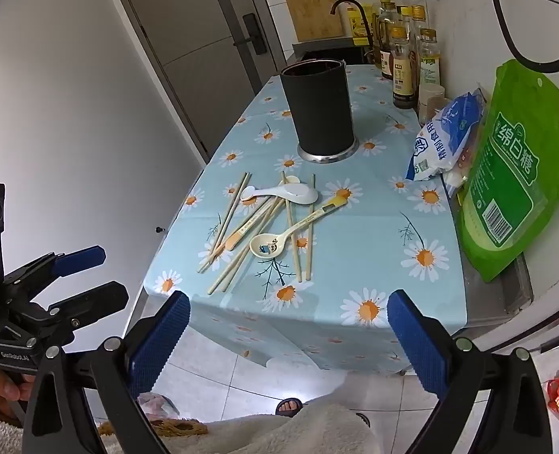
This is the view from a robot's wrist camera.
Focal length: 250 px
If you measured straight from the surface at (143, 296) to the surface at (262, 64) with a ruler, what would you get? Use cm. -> 171.0 centimetres
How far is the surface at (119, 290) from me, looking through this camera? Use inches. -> 4.7 inches
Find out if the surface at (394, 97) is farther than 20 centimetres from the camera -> yep
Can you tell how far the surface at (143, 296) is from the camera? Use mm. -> 1470 millimetres
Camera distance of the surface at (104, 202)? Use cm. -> 120.3 centimetres
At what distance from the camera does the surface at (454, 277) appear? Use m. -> 0.230 metres
